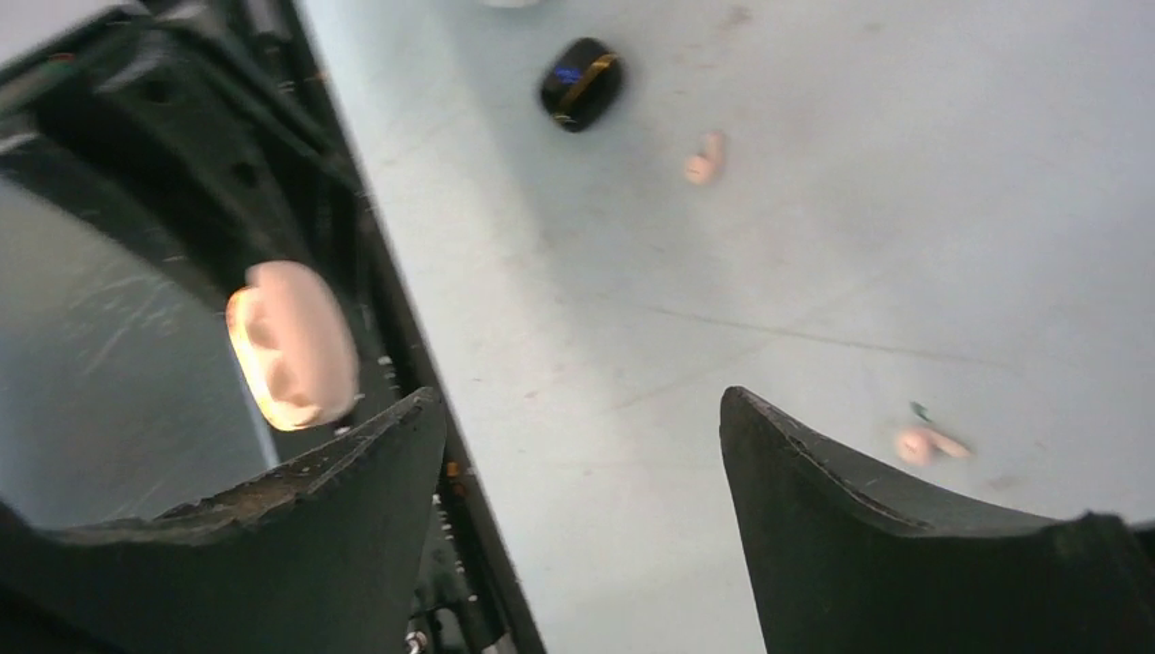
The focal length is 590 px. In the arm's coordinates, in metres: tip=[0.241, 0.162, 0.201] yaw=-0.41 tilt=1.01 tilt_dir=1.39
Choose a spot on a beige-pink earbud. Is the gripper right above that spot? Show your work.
Beige-pink earbud: at (290, 337)
Where the gripper would land: (702, 385)
Offset right in the picture ≈ -0.102 m
Offset up in the picture ≈ 0.019 m
Picture right, in the arm's axes = (cos(yaw), sin(yaw)) = (cos(-0.41), sin(-0.41)) = (0.917, -0.399)
Picture up, in the arm's axes = (-sin(yaw), cos(yaw)) = (0.399, 0.917)
Move = offset right × picture right + offset up × picture up = -0.102 × (0.917, -0.399) + 0.019 × (0.399, 0.917) = (-0.086, 0.058) m
Goal = tip + move = (0.241, 0.162) + (-0.086, 0.058) = (0.155, 0.220) m
Distance to move = √((-0.086)² + 0.058²) = 0.104 m
Lined up (within 0.02 m)? 0.104 ≥ 0.02, so no
